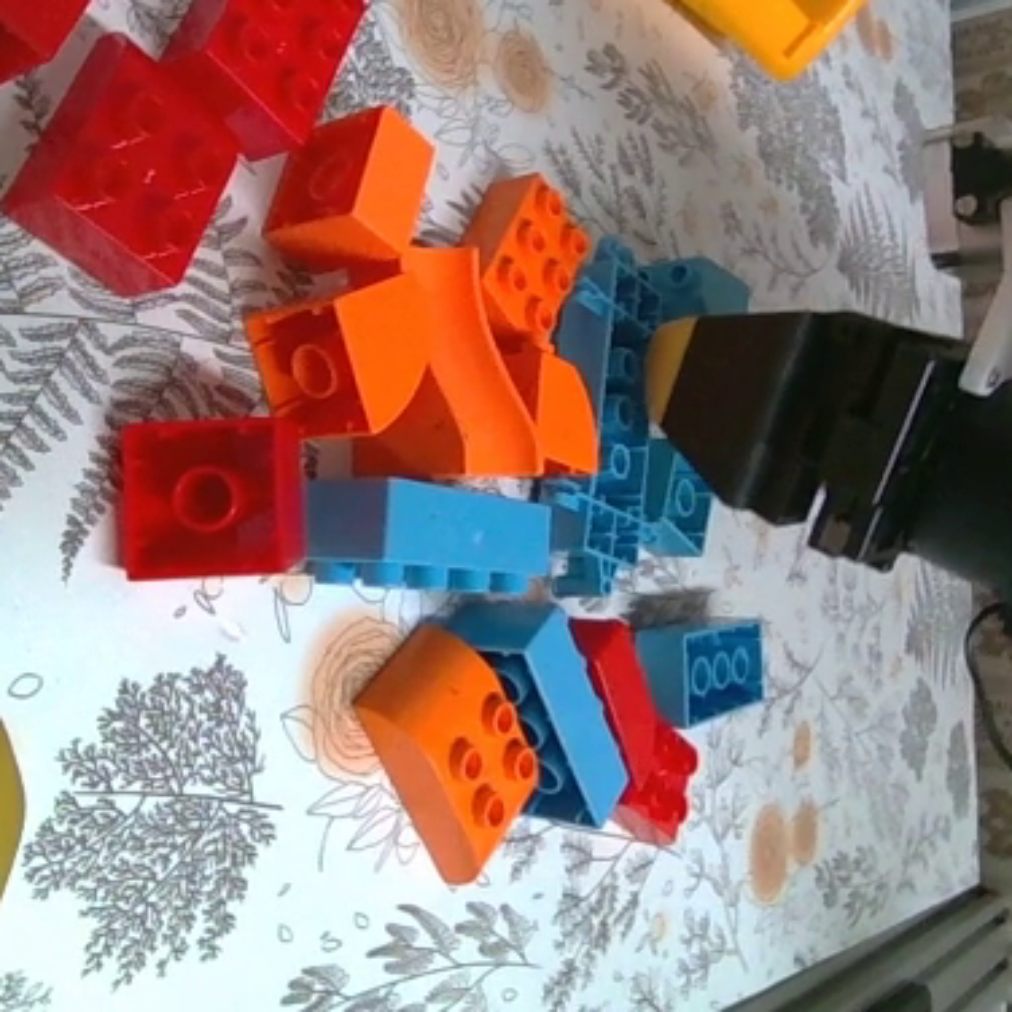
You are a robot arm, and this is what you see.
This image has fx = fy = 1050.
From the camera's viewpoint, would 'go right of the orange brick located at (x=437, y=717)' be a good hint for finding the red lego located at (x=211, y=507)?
No
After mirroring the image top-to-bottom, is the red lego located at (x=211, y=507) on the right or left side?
Left
